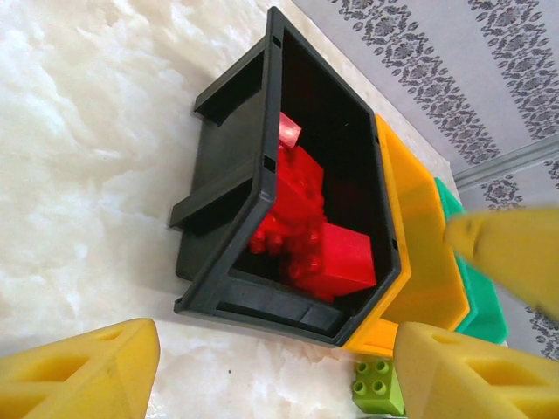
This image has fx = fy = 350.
The direct distance between the orange-yellow plastic bin located at <431, 297> and the black bin located at <298, 74> works out to twenty-two centimetres.
The distance from the camera to the orange-yellow plastic bin located at <431, 297> is thirty centimetres.
The black bin located at <298, 74> is at a depth of twenty-four centimetres.
The black bin located at <298, 74> measures thirteen centimetres across.
